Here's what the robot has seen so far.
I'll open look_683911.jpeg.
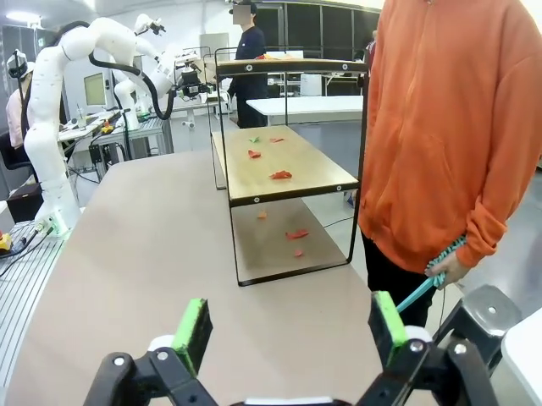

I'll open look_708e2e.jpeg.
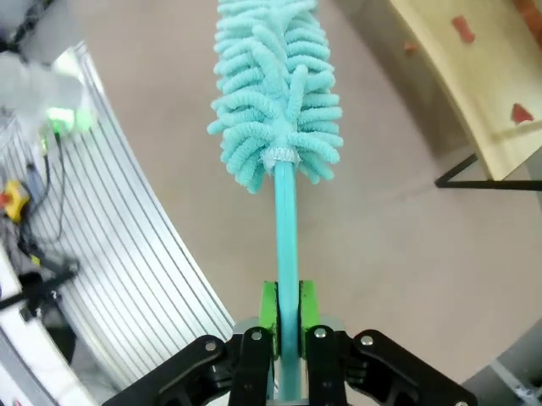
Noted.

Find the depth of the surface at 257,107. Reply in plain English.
130mm from the camera.
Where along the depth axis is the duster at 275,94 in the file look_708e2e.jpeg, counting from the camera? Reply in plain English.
It's about 129mm away.
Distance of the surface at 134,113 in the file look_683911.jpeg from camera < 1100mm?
No
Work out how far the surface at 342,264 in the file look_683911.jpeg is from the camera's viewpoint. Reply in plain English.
Somewhere near 533mm.
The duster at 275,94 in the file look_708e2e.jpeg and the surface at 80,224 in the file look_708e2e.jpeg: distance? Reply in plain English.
Best guess: 698mm.
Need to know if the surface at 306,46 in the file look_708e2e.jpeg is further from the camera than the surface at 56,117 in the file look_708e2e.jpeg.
No
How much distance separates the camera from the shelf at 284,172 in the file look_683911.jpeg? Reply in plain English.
I'd say 476mm.
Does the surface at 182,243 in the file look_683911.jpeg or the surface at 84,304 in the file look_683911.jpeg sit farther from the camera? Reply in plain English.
The surface at 182,243 in the file look_683911.jpeg lies farther out.
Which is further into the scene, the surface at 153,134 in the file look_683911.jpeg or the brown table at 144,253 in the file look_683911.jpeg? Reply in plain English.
Farther: the surface at 153,134 in the file look_683911.jpeg
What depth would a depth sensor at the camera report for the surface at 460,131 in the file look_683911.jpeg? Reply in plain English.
About 517mm.
